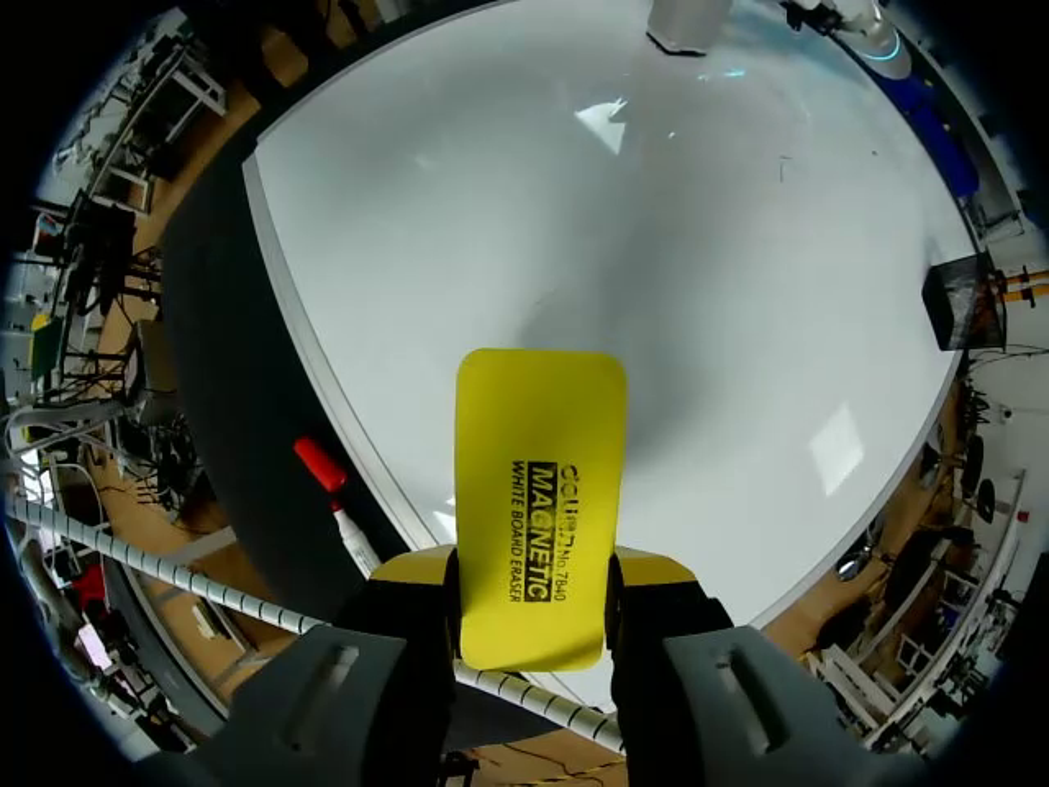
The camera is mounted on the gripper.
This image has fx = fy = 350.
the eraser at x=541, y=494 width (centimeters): 4.5
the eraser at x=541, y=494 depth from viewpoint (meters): 0.089
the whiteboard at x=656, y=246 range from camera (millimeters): 169
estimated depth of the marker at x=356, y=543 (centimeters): 17.9
